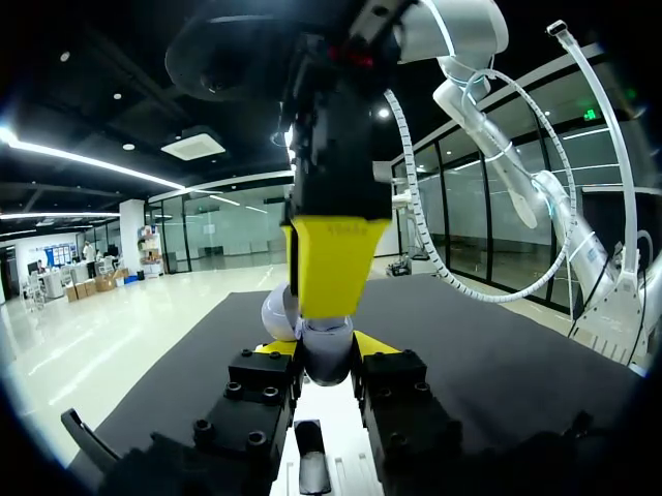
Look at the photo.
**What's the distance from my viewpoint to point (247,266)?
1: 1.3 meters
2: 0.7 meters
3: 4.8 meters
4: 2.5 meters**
3

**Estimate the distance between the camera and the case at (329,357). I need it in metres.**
0.1 meters

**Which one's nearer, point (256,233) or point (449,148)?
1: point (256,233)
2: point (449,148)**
2

